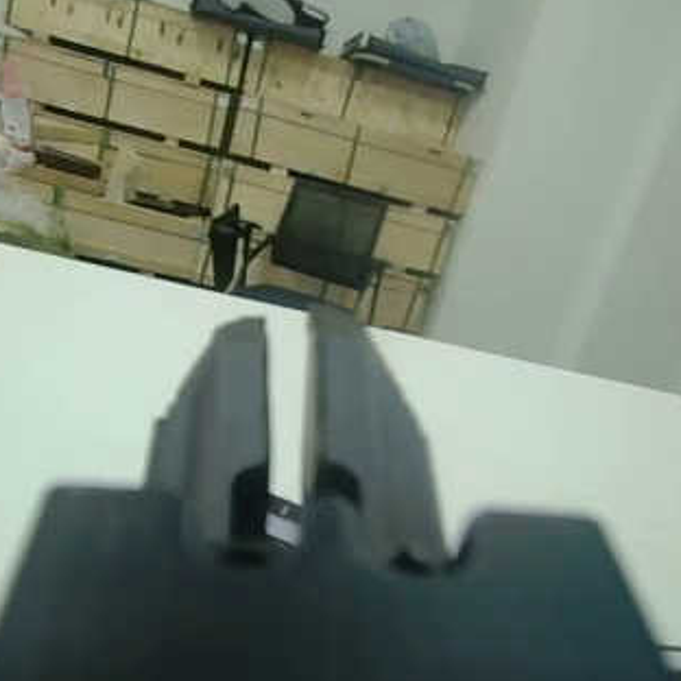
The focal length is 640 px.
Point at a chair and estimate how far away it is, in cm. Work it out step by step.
Location: (324, 245)
Endpoints: (212, 228), (373, 256)
Apparent size = √((373 - 212)² + (256 - 228)²) = 163 px
Actual size ≈ 76.7 cm
Distance = focal length · actual size / apparent size = 640 · 76.7 / 163 = 301.2 cm
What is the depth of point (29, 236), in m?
2.556
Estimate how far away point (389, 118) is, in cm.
321.7
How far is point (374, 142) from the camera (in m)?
3.117
